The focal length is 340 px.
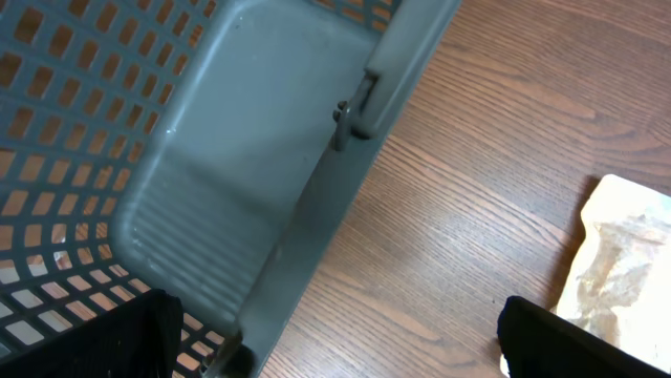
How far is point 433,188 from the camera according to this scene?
37.1cm

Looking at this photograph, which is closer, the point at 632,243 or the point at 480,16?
the point at 632,243

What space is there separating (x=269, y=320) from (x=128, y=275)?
34.7cm

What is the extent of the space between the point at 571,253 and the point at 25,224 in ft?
1.71

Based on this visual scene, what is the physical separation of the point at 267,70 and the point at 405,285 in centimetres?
28.4

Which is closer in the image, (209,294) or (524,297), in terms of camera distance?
(524,297)

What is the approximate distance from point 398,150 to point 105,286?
338 millimetres

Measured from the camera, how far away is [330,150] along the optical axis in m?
0.11

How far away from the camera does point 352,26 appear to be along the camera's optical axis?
36.7cm

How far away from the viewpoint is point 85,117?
30.7 cm

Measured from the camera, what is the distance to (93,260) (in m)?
0.36

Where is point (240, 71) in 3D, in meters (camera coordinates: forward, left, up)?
(0.391, 0.111, 0.136)

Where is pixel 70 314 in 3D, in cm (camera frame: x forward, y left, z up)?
(29.4, 23.2, -10.8)

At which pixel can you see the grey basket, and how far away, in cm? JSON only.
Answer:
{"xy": [211, 158], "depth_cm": 39.3}

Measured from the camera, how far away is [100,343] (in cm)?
6.8

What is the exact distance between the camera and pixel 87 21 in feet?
0.89

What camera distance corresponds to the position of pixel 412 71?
0.340ft
